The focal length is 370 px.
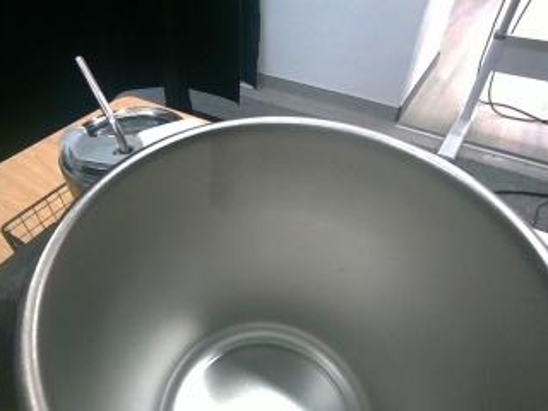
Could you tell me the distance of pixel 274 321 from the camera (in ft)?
0.371

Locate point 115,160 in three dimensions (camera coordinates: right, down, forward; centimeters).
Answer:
(-10.4, -3.0, 23.5)

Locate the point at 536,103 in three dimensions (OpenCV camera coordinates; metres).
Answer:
(1.333, -0.520, 2.012)

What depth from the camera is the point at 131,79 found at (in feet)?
4.601

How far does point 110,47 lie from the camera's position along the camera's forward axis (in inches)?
49.40

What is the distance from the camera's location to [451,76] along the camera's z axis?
7.244 ft

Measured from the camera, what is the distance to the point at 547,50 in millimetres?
1565

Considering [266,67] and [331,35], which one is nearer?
[331,35]

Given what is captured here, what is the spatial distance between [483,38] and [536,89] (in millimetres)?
707

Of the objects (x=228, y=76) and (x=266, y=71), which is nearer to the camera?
(x=228, y=76)

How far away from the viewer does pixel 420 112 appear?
6.256ft

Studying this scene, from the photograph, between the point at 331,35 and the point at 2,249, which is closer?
the point at 2,249

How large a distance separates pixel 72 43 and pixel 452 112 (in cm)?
170.4

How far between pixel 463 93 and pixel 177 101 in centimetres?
149.8

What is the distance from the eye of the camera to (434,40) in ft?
6.330

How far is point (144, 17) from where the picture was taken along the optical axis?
1.344 m

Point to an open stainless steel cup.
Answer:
(324, 283)

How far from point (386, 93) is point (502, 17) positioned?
1.633 feet
